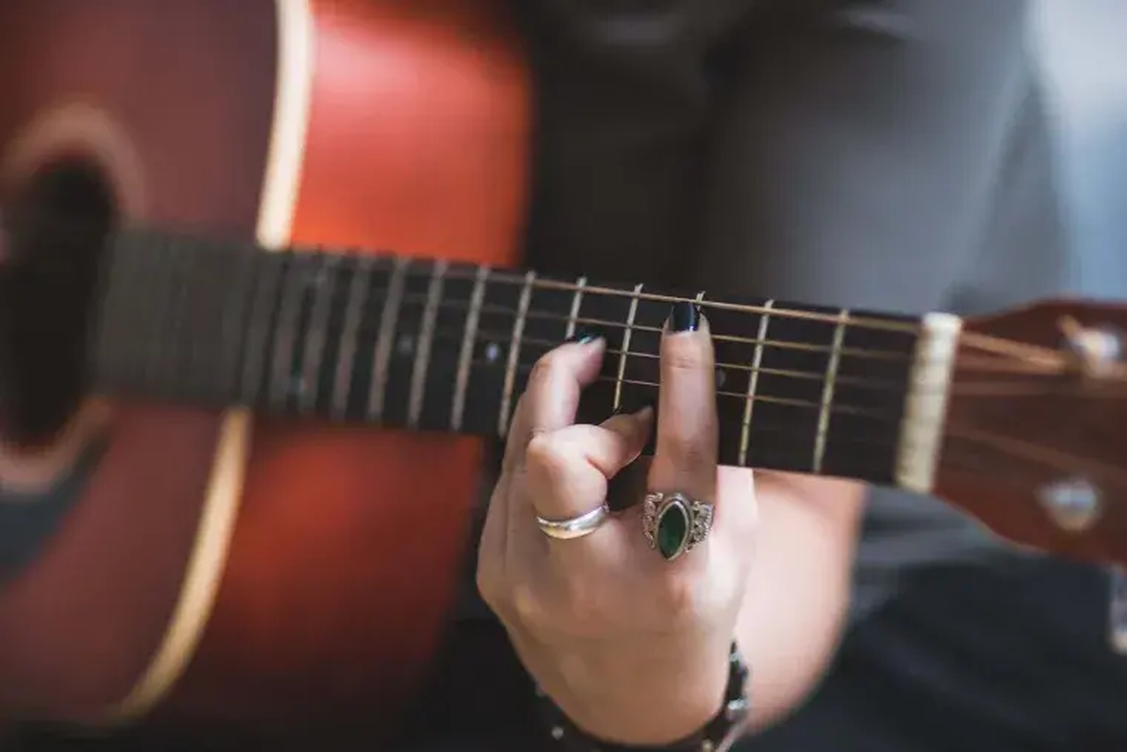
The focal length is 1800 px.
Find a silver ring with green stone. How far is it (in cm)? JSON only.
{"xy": [675, 522], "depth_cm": 46.0}
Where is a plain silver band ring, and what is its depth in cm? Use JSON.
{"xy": [574, 524], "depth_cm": 47.2}
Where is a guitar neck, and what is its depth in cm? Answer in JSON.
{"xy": [500, 340], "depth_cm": 52.0}
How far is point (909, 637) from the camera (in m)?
0.70
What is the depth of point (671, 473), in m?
0.46
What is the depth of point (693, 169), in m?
0.67
